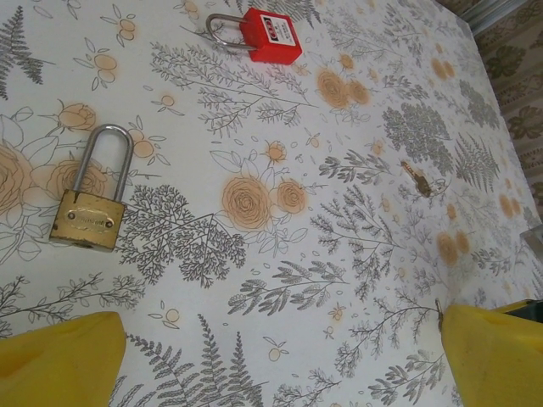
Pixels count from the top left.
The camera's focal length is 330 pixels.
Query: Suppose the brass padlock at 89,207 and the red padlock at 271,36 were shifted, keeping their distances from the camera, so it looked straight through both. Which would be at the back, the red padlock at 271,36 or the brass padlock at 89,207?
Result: the red padlock
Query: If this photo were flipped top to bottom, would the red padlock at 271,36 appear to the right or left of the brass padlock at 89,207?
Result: right
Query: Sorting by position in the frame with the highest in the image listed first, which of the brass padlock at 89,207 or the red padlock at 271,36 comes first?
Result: the red padlock
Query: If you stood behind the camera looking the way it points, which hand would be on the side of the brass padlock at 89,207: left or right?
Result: left
